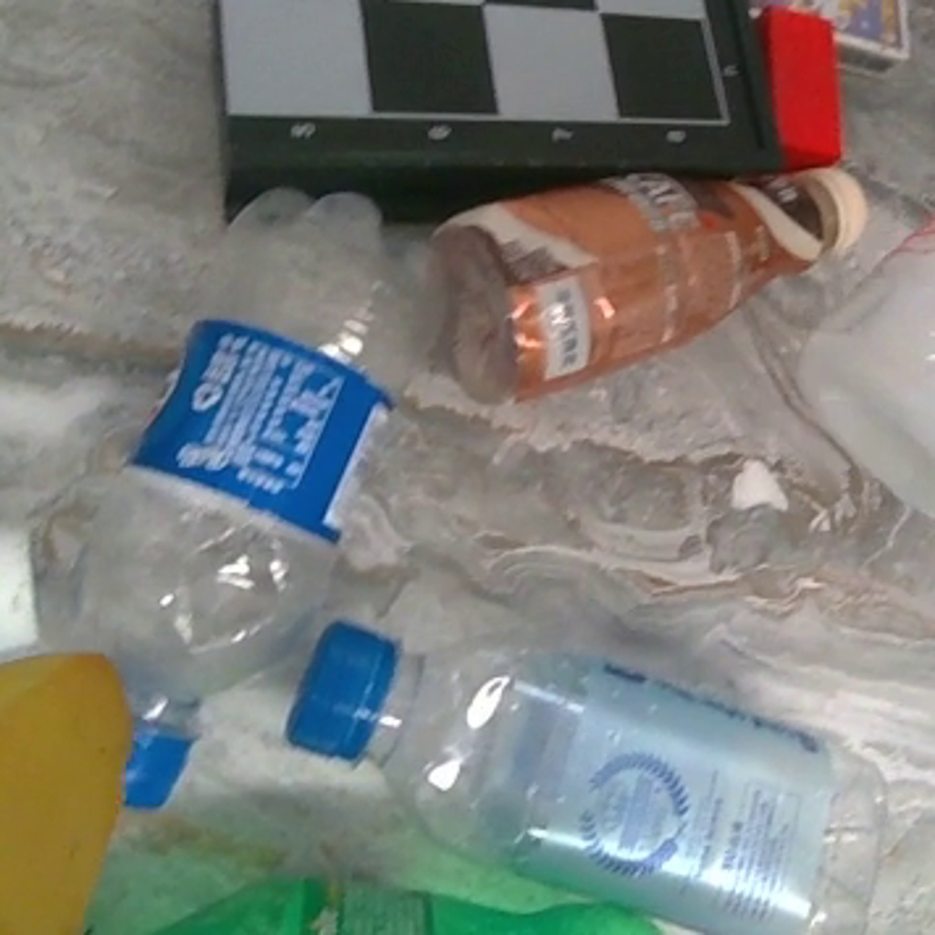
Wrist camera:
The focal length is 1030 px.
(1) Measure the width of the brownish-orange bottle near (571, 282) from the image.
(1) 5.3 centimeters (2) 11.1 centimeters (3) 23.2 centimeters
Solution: (1)
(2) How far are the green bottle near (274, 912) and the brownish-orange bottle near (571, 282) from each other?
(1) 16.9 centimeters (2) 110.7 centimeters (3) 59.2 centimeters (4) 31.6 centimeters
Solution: (1)
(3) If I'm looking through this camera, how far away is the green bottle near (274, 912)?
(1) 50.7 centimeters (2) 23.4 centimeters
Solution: (2)
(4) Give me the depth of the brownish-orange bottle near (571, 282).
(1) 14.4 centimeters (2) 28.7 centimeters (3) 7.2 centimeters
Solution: (2)
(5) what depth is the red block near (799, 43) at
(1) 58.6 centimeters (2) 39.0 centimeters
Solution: (2)
